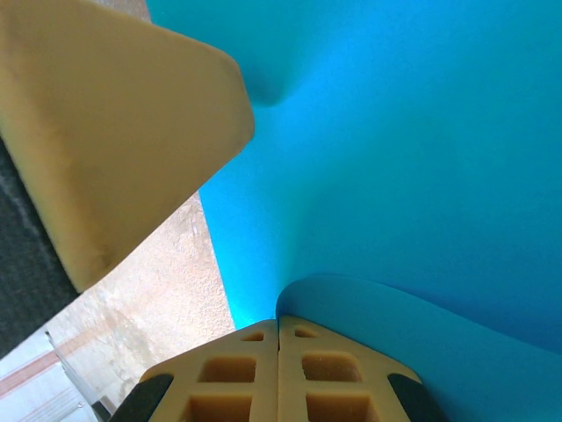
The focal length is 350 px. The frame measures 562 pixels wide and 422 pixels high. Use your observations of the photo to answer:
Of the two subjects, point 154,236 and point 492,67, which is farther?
point 154,236

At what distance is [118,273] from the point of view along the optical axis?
0.177m

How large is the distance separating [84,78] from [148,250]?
10.9 centimetres

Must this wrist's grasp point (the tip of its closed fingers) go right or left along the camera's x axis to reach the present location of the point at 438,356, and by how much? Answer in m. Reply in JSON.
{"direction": "right", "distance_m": 0.028}

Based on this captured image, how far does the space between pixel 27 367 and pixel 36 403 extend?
0.232 feet

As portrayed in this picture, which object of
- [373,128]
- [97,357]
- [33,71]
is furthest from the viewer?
[97,357]

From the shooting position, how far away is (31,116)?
3.5 centimetres

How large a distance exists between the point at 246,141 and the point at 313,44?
2.0 centimetres

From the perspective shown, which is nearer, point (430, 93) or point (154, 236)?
point (430, 93)

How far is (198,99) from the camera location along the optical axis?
5.2cm

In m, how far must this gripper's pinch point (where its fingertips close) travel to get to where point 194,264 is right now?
0.039

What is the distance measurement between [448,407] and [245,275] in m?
0.055

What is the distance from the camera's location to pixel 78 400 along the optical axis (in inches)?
25.08

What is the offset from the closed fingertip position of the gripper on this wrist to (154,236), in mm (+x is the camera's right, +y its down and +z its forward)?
(-47, -23, 35)

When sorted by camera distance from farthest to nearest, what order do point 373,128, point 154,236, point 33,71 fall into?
point 154,236 → point 373,128 → point 33,71

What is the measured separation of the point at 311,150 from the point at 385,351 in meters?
0.042

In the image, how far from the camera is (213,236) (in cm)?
9.9

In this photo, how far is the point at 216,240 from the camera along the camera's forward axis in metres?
0.099

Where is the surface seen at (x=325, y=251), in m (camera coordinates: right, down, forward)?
(0.010, 0.009, 0.072)

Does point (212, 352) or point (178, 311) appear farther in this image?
point (178, 311)

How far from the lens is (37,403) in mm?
596

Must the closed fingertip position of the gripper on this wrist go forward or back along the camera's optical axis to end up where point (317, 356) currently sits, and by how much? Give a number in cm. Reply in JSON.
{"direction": "back", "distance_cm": 2.2}

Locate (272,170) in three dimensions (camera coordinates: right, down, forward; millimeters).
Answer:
(-1, -8, 74)

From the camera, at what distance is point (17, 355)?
0.568m

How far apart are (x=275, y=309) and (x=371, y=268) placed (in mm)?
36

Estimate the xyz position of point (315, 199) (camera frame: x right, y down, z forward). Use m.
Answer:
(0.007, -0.002, 0.068)

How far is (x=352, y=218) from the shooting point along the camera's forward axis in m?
0.064
